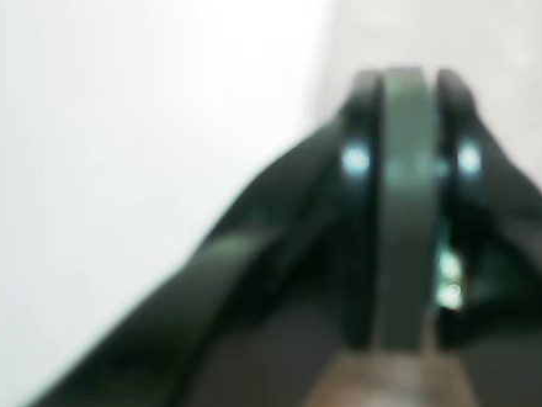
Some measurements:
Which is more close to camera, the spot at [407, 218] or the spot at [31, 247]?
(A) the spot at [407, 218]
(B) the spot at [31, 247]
(A)
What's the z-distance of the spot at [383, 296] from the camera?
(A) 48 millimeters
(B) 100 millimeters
(B)
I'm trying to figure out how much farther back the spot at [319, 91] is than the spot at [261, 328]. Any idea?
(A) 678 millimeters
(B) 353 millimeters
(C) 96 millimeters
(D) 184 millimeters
(C)
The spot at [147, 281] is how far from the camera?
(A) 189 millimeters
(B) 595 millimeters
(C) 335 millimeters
(A)
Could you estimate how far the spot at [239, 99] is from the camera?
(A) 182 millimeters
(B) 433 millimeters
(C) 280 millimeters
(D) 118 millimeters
(A)
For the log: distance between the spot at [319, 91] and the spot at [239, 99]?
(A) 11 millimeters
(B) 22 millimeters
(B)
